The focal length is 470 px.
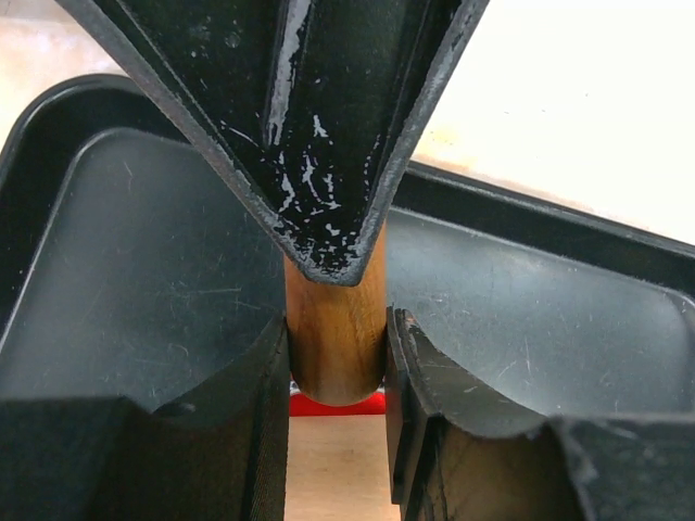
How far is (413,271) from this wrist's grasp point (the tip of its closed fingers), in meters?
0.077

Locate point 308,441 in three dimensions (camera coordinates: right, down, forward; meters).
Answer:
(-0.013, 0.063, 0.164)

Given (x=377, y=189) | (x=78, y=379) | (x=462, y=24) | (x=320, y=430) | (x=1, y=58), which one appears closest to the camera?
(x=462, y=24)

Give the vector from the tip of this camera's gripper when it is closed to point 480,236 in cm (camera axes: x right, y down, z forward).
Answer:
(6.3, -3.1, 7.3)

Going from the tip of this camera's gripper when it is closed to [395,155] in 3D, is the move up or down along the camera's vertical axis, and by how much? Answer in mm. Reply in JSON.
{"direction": "up", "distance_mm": 37}

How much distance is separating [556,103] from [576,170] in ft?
0.118

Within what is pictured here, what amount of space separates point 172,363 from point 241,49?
16.8cm

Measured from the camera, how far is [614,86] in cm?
23.7

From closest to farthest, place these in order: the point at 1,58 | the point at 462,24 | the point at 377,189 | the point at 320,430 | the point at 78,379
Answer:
the point at 462,24 → the point at 377,189 → the point at 320,430 → the point at 78,379 → the point at 1,58

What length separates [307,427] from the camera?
0.164 meters

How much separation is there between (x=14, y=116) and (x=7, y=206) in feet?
0.179

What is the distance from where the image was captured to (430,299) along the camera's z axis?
0.217m

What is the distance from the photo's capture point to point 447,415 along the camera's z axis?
0.227ft

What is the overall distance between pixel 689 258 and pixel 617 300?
0.111 feet

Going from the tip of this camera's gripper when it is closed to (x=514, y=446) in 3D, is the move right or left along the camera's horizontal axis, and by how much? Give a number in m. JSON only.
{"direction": "right", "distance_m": 0.016}

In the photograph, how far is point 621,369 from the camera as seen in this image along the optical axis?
216 millimetres

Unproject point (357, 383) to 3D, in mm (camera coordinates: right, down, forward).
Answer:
(3, 34, 128)

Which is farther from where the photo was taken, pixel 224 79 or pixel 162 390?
pixel 162 390

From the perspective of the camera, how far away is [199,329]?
0.689ft

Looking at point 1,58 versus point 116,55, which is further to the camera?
point 1,58

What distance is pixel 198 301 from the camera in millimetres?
212

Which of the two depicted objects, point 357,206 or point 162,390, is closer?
point 357,206

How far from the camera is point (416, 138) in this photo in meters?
0.079

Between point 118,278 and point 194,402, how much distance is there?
0.156 metres

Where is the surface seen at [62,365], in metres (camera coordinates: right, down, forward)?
(-0.126, 0.046, 0.205)

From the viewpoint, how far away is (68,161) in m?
0.217

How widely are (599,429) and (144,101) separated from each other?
0.220m
